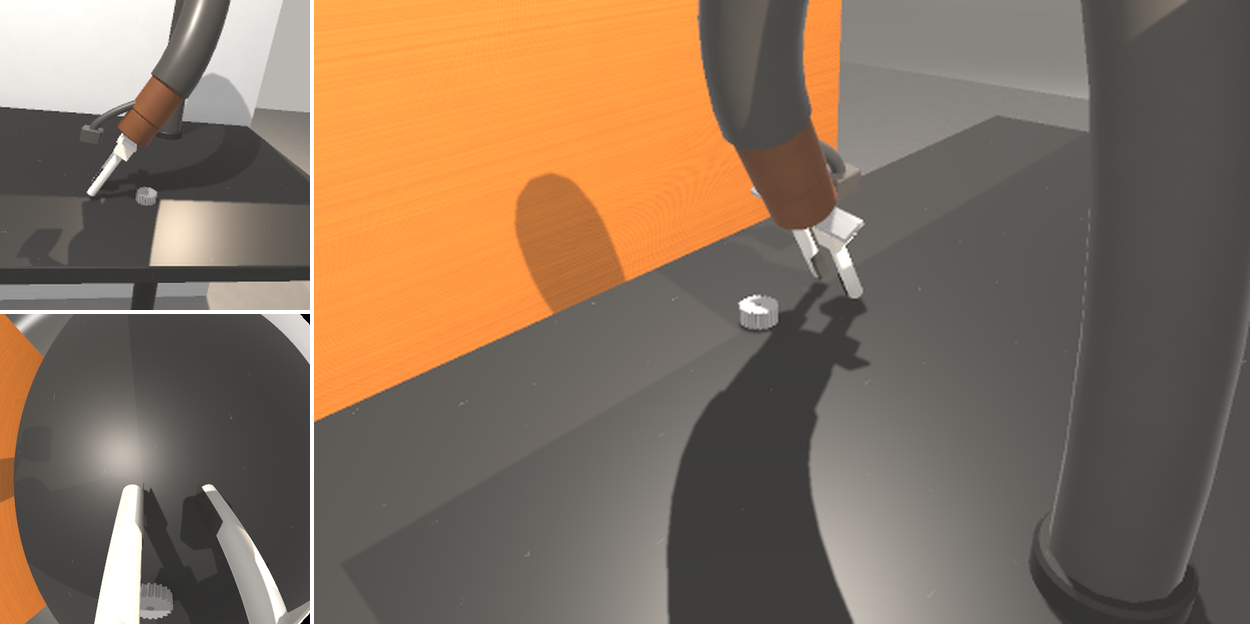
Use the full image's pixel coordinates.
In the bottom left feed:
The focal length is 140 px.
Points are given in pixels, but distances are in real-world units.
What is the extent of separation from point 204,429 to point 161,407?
0.039 m

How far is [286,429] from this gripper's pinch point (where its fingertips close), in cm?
15.2

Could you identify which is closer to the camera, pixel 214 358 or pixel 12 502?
pixel 214 358

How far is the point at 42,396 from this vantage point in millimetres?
113

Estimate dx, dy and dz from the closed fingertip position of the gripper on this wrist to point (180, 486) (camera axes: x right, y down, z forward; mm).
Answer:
(8, -3, 8)

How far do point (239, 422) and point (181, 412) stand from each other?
0.054 metres

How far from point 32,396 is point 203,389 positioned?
21.3 centimetres

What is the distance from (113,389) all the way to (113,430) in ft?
0.146

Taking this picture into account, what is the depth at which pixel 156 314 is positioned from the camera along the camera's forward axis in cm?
13.0

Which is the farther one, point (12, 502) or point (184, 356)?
point (12, 502)

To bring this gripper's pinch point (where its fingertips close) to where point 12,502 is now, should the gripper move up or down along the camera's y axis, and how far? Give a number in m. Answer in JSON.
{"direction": "down", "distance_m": 0.109}

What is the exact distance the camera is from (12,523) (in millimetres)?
265

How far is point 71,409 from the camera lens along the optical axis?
0.108 m

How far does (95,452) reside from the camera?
102mm

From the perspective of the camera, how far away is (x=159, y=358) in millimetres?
112

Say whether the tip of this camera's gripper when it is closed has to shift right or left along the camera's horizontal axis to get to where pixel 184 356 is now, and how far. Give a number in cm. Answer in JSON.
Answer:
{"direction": "right", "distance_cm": 2.4}

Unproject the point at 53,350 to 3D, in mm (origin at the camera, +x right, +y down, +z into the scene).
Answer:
(-175, -217, 129)

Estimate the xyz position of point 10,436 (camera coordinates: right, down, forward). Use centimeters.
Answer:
(-53.5, -12.5, 29.2)

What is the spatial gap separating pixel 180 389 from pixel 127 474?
0.281ft

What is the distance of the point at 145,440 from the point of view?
0.102 metres

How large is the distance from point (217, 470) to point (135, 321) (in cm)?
24.9

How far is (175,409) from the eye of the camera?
104 mm

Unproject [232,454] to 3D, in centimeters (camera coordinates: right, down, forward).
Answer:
(6.2, -1.2, 9.8)

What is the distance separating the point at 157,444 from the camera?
10.1 cm
